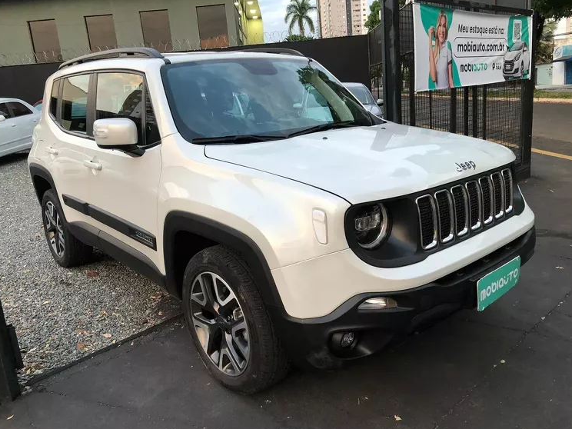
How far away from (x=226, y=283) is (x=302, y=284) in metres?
0.52

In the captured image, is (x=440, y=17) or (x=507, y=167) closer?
(x=507, y=167)

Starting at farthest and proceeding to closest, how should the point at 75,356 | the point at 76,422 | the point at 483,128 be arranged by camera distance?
1. the point at 483,128
2. the point at 75,356
3. the point at 76,422

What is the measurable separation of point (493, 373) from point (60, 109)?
162 inches

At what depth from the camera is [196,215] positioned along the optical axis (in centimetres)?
265

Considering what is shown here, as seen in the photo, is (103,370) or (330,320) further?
(103,370)

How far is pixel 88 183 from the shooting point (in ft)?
12.7

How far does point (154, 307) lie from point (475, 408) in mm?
2538

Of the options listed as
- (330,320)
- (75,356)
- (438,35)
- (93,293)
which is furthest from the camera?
(438,35)

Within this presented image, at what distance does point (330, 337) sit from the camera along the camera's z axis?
227cm

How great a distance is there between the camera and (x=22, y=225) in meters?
6.82

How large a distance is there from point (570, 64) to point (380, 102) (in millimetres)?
52362

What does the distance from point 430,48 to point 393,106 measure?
30.9 inches

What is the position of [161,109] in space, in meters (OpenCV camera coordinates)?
(-0.77, -0.65, 3.07)

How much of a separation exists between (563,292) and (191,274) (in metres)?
2.85

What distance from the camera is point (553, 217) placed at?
567cm

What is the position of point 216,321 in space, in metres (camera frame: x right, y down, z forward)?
(-0.39, 0.61, 2.83)

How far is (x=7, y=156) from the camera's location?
13.2 m

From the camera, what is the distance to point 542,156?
931 cm

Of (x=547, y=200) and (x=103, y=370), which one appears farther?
(x=547, y=200)

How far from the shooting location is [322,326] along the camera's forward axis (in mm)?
2238

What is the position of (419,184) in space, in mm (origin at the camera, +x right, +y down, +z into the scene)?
(636, -141, 2385)

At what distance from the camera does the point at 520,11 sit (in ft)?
22.5
